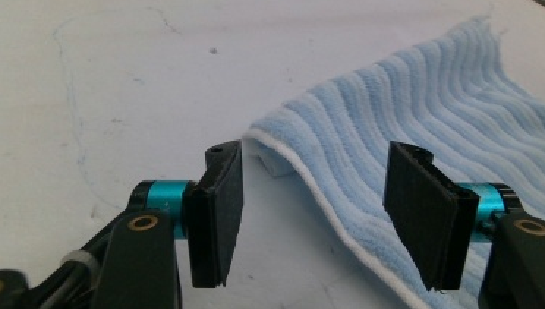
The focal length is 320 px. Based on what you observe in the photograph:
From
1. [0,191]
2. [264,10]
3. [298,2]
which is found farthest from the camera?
[298,2]

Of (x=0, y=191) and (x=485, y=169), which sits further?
(x=485, y=169)

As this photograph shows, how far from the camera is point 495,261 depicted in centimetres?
6.3

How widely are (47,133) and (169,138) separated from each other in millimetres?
56

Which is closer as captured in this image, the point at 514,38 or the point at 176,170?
the point at 176,170

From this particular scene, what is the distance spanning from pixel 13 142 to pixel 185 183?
121mm

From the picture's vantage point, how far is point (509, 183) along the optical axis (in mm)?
192

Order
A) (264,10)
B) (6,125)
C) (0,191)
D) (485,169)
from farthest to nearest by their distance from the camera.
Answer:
(264,10), (485,169), (6,125), (0,191)

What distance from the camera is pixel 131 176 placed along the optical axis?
0.15 meters

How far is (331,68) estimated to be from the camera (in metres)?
0.24

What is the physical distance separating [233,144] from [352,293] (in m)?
0.08

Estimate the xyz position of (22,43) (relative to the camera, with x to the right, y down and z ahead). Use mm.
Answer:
(-151, -68, 196)

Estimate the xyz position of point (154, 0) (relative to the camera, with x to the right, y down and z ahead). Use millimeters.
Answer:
(-95, -124, 257)

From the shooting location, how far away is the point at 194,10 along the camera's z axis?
0.26m

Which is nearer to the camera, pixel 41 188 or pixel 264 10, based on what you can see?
pixel 41 188

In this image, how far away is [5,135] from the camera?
15.3 centimetres

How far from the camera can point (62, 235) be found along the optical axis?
5.06 inches

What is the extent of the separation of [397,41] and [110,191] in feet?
0.88

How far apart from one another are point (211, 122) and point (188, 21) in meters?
0.11

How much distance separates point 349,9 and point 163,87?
0.710ft

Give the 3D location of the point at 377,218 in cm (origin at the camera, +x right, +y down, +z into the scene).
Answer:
(5.1, 3.1, 15.3)

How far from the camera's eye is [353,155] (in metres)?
0.17

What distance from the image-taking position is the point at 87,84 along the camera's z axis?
184 mm
